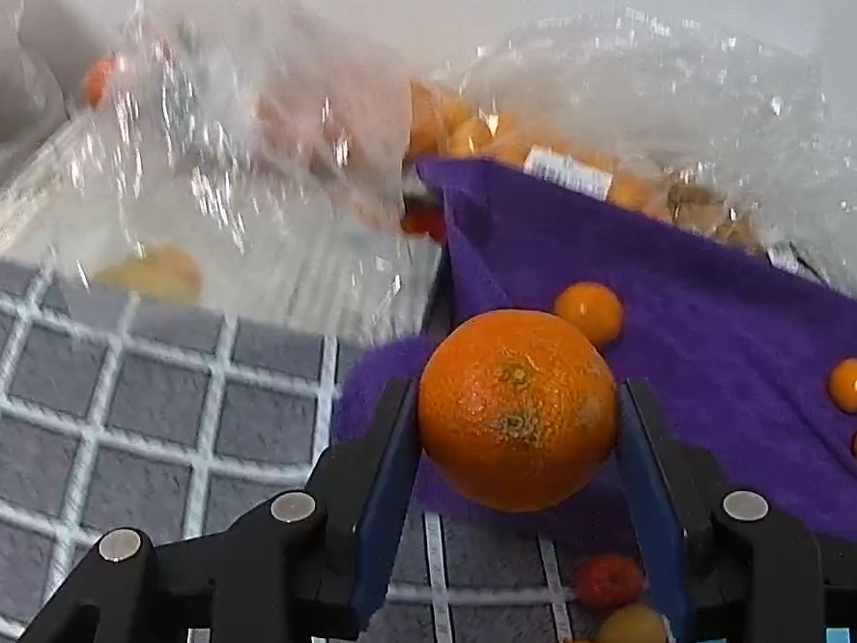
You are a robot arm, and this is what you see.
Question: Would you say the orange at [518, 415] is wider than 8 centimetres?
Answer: nope

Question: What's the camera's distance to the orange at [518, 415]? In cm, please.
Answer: 10.2 centimetres

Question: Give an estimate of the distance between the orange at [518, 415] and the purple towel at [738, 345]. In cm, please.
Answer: 27.5 centimetres

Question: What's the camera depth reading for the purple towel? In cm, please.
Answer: 34.0 centimetres

